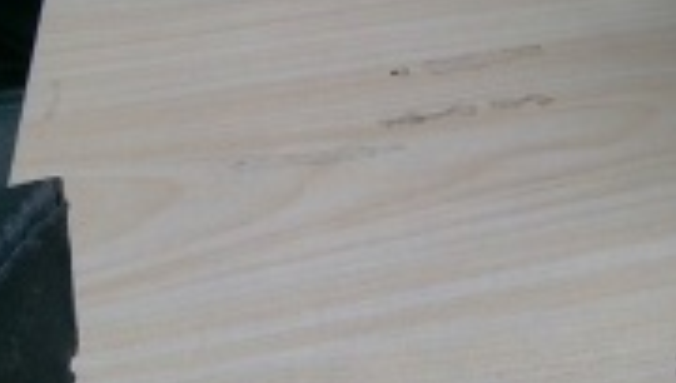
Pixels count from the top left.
Depth to the point at (118, 260), please. I need it in cm.
Answer: 22.2 cm, roughly.
Distance to the point at (520, 43) exceeds distance to the point at (306, 227) by how much? I need it in cm.
Answer: It's 5.4 cm deeper.
How far apart, point to point, are the point at (215, 358) and the point at (118, 260)? I need it in cm.
Answer: ~4.5 cm
Which would the camera see as farther away: the point at (456, 58) or the point at (396, 283)?
Answer: The point at (456, 58) is further.
Camera distance of the point at (433, 167)? I need it in cm.
Answer: Roughly 24.1 cm from the viewpoint.
How far away does the point at (215, 358) sit from the point where this was shot? I need it in cm.
Answer: 19.8 cm.
distance from the point at (433, 167) to the point at (456, 58)? I need it in cm.
Answer: About 5.4 cm, straight-line.
